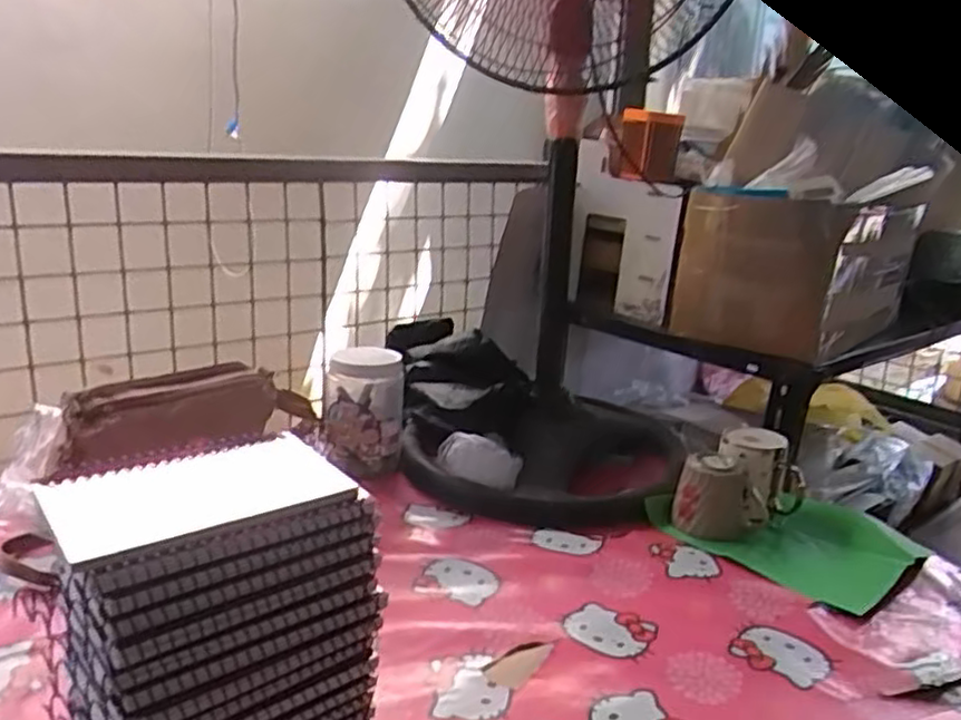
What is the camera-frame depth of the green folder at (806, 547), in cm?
89.4
